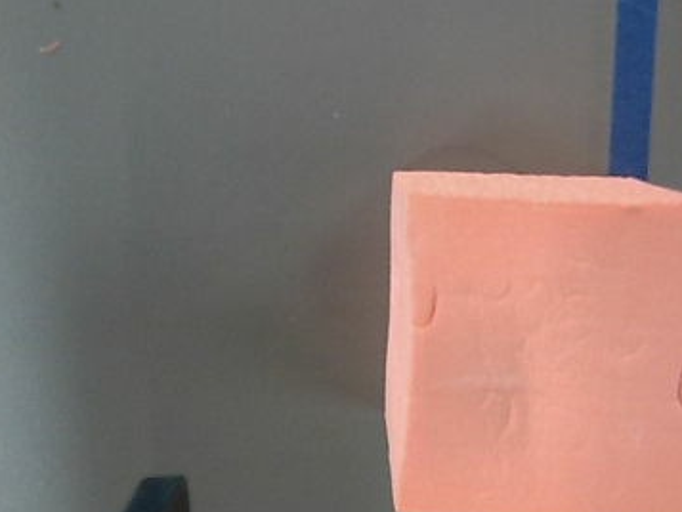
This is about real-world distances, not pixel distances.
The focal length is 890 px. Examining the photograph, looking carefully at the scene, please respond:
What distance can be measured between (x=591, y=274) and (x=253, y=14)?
107 mm

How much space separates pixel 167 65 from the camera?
220 millimetres

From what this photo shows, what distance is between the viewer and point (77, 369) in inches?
9.12

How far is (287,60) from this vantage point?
0.218m

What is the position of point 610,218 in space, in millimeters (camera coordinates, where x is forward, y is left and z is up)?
(157, -48, 7)

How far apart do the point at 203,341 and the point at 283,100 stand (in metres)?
0.064

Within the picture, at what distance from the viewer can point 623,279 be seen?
0.160m

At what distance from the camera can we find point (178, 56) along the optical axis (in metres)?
0.219

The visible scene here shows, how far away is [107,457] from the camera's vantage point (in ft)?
0.771

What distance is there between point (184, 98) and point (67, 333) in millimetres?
66

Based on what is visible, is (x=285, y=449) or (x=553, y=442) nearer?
(x=553, y=442)

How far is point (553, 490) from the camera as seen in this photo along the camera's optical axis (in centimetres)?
16.7

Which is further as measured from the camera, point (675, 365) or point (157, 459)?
point (157, 459)

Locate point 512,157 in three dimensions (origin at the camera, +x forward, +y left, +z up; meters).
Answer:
(0.220, -0.043, 0.024)

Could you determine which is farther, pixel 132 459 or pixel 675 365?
pixel 132 459

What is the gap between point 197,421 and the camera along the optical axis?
23.3 cm

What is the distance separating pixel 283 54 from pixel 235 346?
7.4cm

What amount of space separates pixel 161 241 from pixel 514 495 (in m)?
0.109

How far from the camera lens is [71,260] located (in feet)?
0.746

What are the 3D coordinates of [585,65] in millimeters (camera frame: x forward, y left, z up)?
(216, -60, 46)

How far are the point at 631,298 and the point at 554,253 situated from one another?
17 mm
